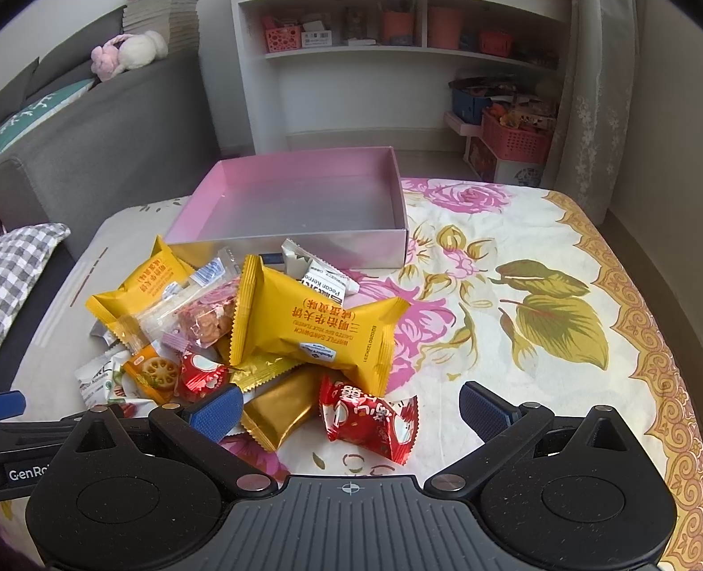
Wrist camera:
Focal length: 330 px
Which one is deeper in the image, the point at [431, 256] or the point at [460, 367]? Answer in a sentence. Looking at the point at [460, 367] and the point at [431, 256], the one further back is the point at [431, 256].
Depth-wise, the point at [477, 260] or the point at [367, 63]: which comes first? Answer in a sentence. The nearer to the camera, of the point at [477, 260] and the point at [367, 63], is the point at [477, 260].
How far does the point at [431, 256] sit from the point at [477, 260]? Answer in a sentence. The Euclidean distance from the point at [477, 260] to the point at [431, 256] measures 5.0 centimetres.
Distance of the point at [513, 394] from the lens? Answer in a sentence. From the viewpoint of this photo, the point at [513, 394] is 22.7 centimetres away.
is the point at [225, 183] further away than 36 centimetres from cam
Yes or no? Yes
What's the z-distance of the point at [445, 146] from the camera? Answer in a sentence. The distance from the camera to the point at [445, 146] is 123.0 centimetres.
